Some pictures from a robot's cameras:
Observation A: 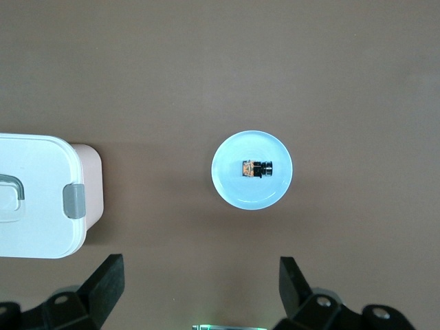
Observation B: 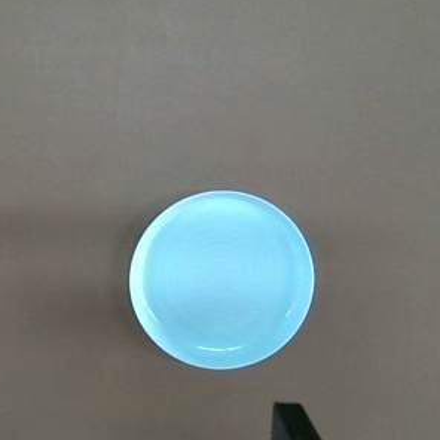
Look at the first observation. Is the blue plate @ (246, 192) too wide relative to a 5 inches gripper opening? yes
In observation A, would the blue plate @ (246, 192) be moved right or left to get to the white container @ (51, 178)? left
